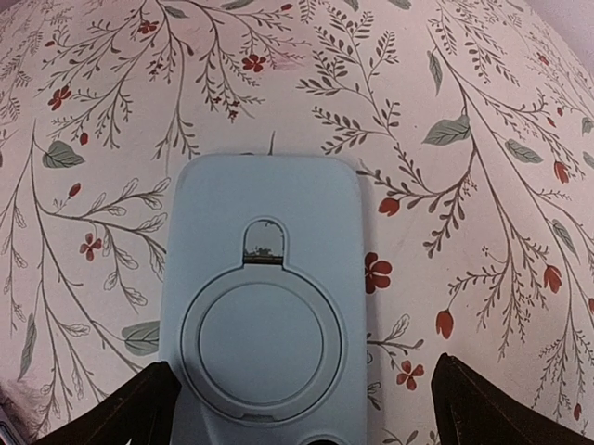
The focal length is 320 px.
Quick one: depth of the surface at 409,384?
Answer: 0.111 m
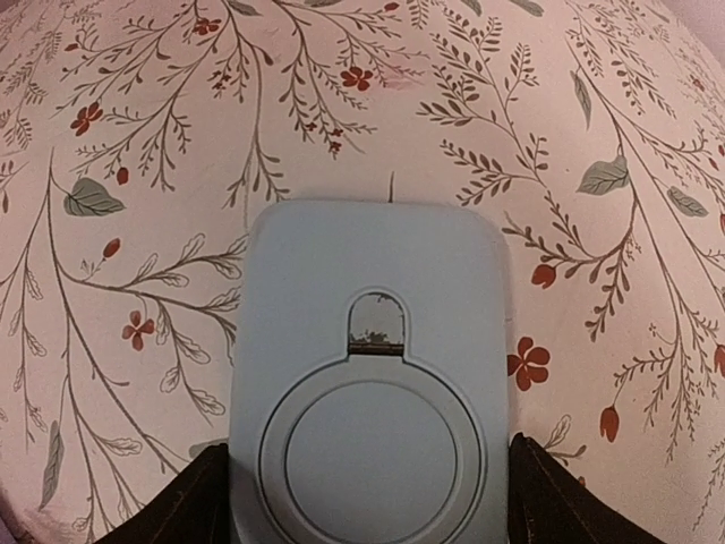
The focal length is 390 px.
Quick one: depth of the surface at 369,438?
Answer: 0.091 m
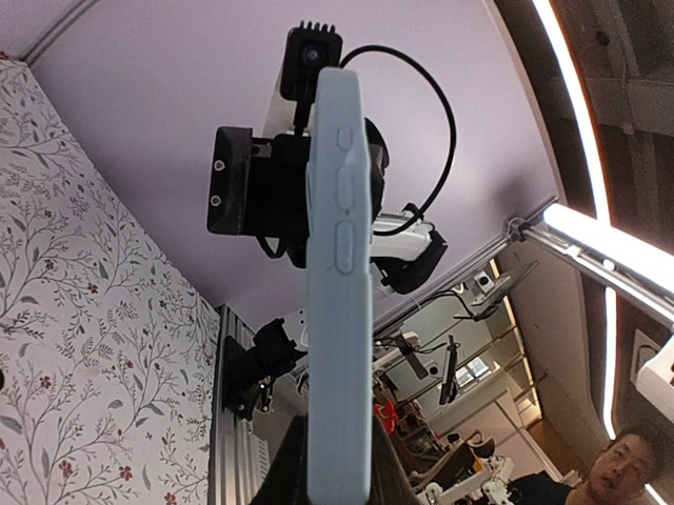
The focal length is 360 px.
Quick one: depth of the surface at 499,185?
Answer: 0.856 m
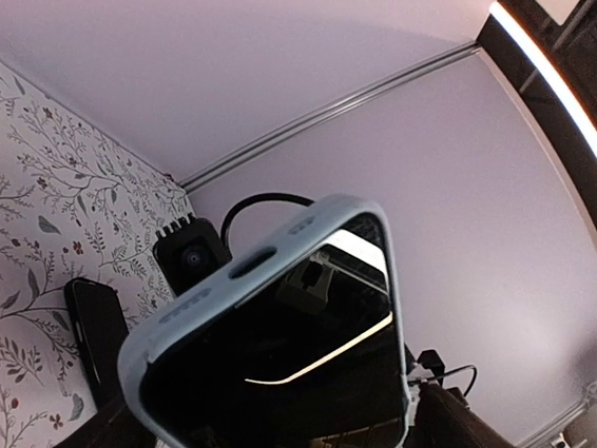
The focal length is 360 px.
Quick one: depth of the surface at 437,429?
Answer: 0.077 m
